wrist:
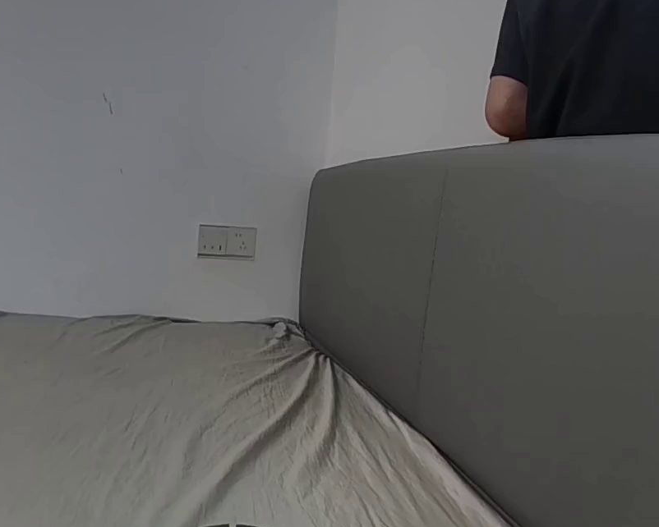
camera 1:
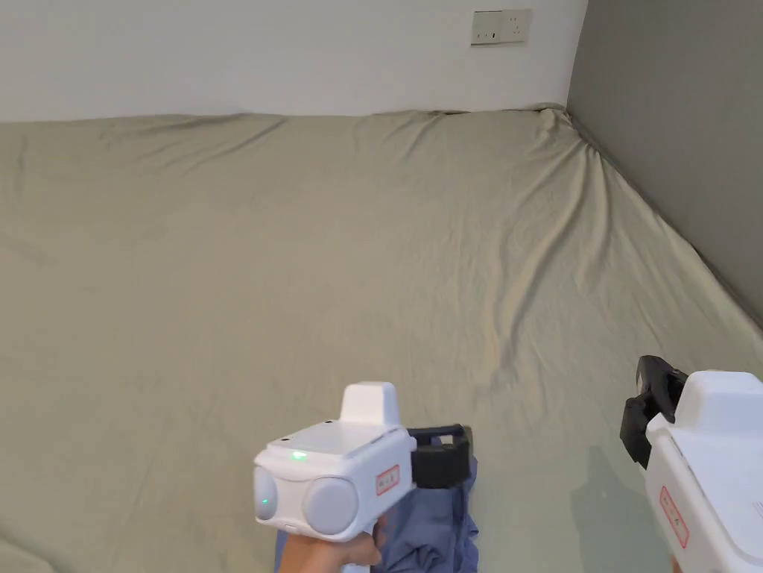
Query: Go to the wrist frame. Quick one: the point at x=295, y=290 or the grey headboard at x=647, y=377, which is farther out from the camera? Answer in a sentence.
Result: The point at x=295, y=290 is further away.
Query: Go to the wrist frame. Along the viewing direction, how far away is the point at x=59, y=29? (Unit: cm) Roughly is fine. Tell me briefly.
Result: Close to 115 centimetres.
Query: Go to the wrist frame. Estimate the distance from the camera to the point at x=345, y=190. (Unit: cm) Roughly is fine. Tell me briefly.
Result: Around 116 centimetres.
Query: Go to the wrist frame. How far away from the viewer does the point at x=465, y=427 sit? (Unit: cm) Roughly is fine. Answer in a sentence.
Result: That's 66 centimetres.
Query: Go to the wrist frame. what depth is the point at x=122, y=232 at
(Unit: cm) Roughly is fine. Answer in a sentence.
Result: That's 130 centimetres.
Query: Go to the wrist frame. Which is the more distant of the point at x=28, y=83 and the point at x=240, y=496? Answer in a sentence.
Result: The point at x=28, y=83 is the more distant one.
